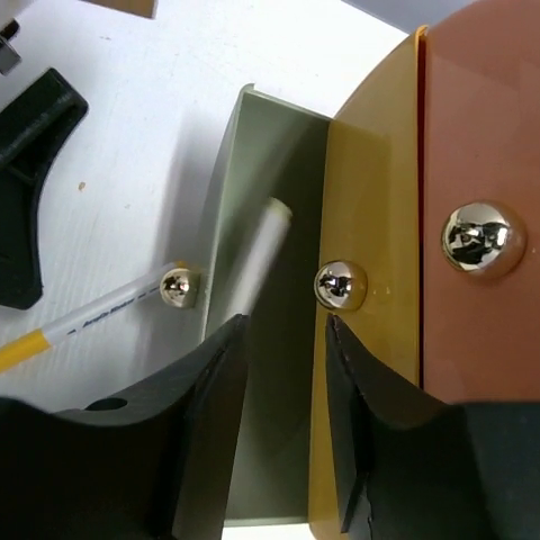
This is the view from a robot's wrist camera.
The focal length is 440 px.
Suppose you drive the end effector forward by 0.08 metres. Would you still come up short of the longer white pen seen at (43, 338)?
No
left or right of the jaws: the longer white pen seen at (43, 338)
Left, that's it.
